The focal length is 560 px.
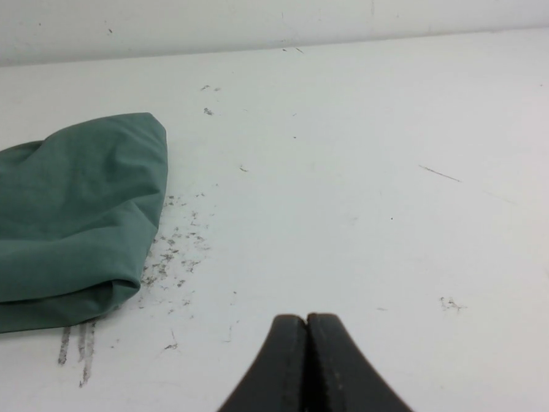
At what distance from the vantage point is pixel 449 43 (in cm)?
72.2

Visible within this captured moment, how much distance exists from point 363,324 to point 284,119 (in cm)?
28.7

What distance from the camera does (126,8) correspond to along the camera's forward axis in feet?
2.344

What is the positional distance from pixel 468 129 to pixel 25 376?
41.3cm

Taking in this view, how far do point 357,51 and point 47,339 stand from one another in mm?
530

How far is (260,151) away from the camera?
0.500 metres

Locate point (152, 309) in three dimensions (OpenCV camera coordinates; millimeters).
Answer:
(-74, 63, 341)

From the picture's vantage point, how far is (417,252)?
37.0 centimetres

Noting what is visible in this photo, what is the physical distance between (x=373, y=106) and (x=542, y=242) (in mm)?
249

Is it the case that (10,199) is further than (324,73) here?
No

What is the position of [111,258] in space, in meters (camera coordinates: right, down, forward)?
(-0.094, 0.030, 0.326)

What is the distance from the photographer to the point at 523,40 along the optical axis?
0.716m

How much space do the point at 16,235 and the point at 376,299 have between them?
25.9cm

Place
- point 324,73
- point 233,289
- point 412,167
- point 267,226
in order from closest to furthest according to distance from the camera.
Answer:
1. point 233,289
2. point 267,226
3. point 412,167
4. point 324,73

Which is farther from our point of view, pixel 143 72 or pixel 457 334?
pixel 143 72

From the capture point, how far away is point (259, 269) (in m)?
0.366

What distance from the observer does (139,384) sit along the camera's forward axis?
0.967 feet

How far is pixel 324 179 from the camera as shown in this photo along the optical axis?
0.455 metres

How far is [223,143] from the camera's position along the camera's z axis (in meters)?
0.519

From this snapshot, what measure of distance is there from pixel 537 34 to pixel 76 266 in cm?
67.0

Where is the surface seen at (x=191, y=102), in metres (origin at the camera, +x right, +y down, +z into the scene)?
(-0.089, -0.111, 0.603)

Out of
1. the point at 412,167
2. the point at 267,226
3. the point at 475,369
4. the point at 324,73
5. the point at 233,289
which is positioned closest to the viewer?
the point at 475,369

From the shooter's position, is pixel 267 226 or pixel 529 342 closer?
pixel 529 342
